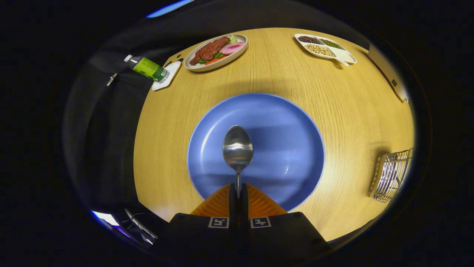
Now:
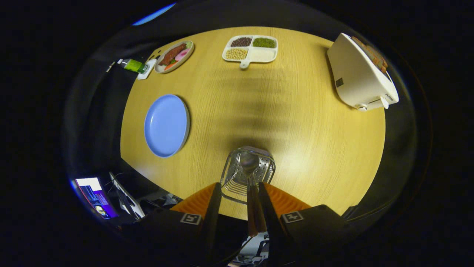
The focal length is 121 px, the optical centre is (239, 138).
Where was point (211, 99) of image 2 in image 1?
[330, 101]
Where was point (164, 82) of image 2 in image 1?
[211, 82]
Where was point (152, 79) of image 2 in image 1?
[181, 84]
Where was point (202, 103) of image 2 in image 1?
[319, 106]
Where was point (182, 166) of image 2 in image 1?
hidden
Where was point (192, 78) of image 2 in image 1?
[275, 71]
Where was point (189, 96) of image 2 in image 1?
[286, 97]
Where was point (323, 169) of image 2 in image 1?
out of view
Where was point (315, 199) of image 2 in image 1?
out of view
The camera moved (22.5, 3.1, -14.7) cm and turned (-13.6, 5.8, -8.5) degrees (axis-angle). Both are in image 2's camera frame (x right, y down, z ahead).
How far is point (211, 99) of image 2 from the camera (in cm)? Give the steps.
In image 1: (330, 101)
Lens distortion: too large to triangulate
Estimated depth ≈ 29.8 cm
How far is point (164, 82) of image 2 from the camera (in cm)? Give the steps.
In image 1: (211, 82)
Lens distortion: too large to triangulate
Estimated depth ≈ 34.8 cm
